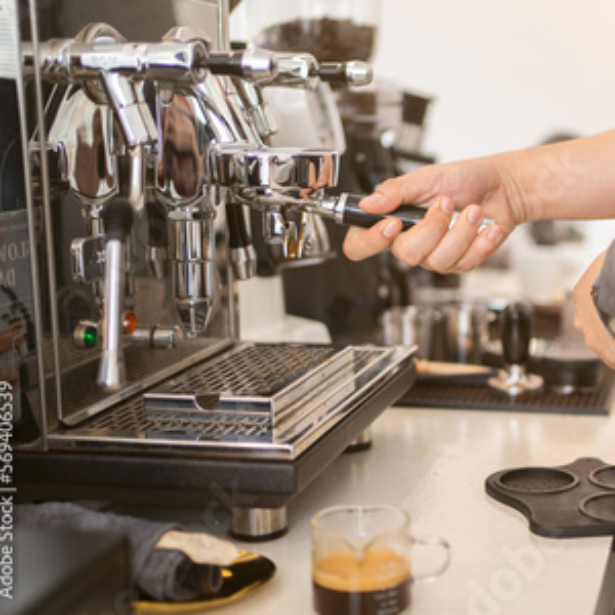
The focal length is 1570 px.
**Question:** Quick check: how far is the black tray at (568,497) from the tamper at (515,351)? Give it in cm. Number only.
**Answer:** 42

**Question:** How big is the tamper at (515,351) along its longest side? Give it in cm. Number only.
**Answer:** 10

